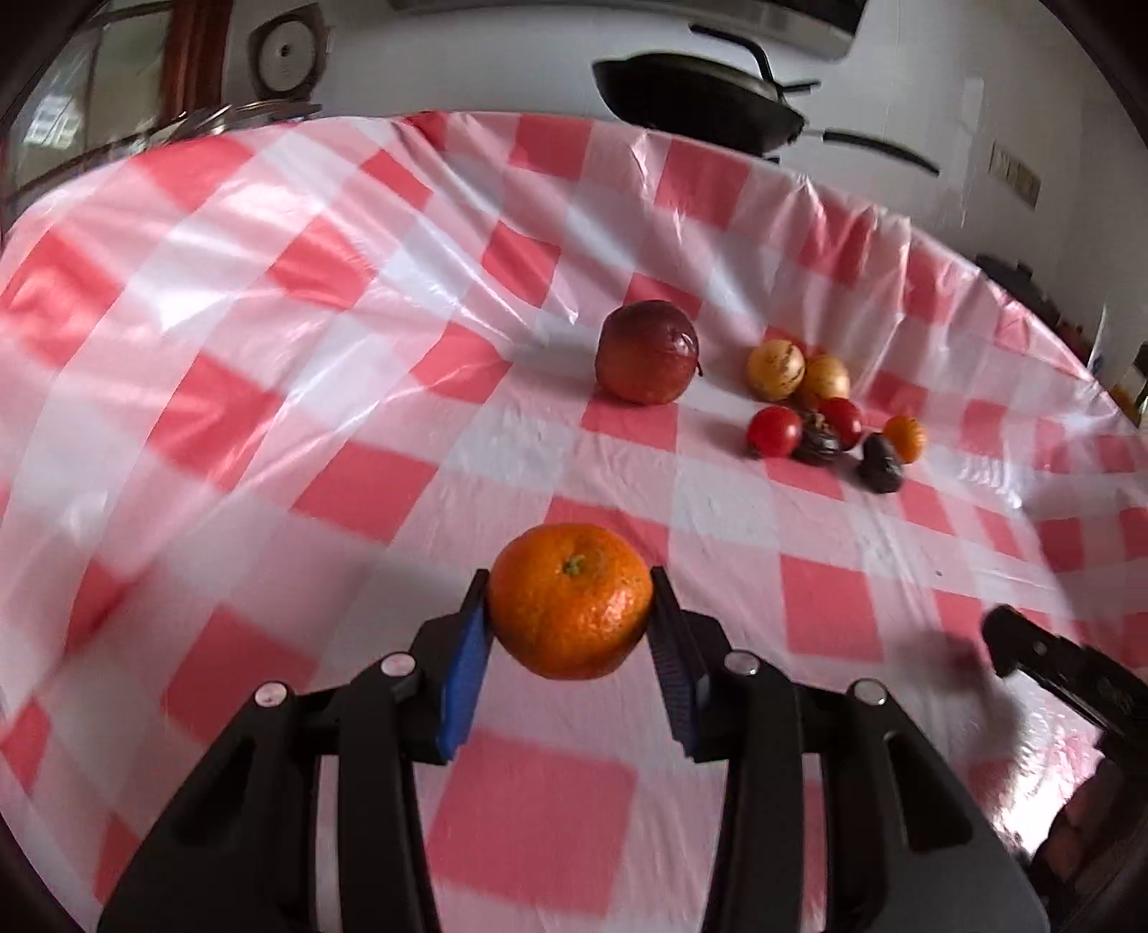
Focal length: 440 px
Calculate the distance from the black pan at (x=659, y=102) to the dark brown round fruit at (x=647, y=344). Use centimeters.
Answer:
42.0cm
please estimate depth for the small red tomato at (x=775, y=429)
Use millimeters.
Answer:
238mm
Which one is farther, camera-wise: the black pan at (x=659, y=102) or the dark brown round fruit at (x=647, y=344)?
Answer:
The black pan
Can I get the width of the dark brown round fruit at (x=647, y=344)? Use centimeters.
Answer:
5.8cm
